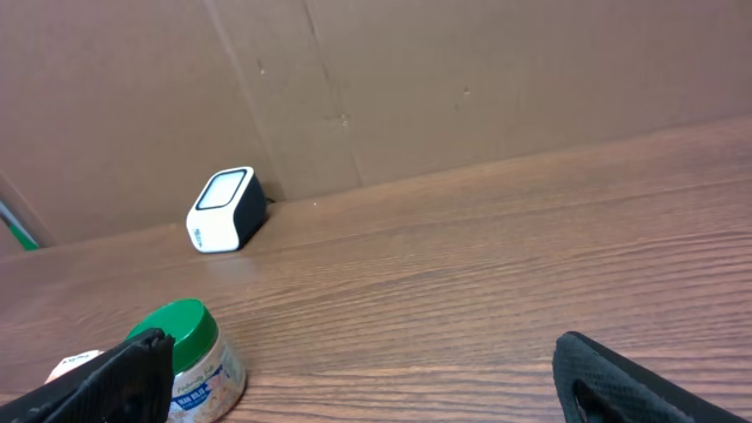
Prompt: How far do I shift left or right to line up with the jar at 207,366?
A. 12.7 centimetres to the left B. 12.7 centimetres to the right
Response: A. 12.7 centimetres to the left

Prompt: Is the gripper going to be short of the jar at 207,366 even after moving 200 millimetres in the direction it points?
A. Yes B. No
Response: B. No

